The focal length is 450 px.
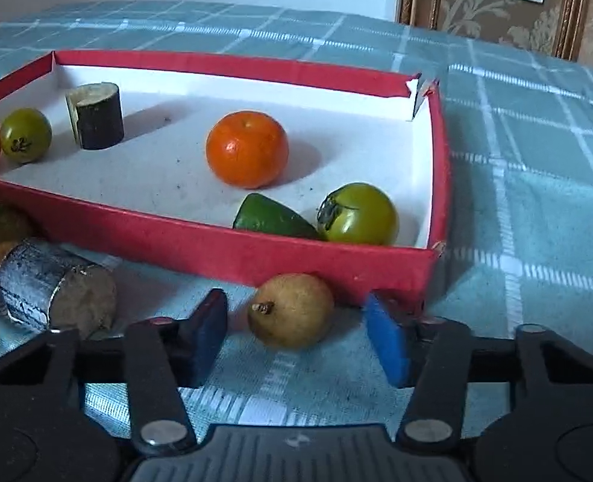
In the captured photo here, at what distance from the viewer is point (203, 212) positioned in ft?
0.73

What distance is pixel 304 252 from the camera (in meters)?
0.16

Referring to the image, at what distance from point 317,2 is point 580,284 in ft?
2.68

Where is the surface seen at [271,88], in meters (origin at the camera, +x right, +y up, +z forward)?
(-0.018, 0.111, 0.316)

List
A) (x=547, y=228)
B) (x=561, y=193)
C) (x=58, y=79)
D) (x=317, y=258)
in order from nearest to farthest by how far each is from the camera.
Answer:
1. (x=317, y=258)
2. (x=547, y=228)
3. (x=561, y=193)
4. (x=58, y=79)

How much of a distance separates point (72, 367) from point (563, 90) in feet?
1.71

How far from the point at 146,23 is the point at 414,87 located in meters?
0.39

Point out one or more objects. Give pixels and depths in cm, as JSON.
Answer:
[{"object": "red tray", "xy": [193, 236], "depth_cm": 16.7}]

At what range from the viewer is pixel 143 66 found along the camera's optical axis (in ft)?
1.07

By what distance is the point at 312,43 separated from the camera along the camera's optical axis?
1.530ft

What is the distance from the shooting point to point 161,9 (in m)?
0.60

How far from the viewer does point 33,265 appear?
14.2cm

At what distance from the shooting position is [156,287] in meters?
0.18

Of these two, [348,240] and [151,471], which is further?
[348,240]

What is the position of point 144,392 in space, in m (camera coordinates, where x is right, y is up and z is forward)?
(-0.025, -0.026, 0.069)

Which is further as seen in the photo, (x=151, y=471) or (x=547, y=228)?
(x=547, y=228)

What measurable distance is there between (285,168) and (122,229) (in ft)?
0.37

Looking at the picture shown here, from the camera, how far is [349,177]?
9.93 inches
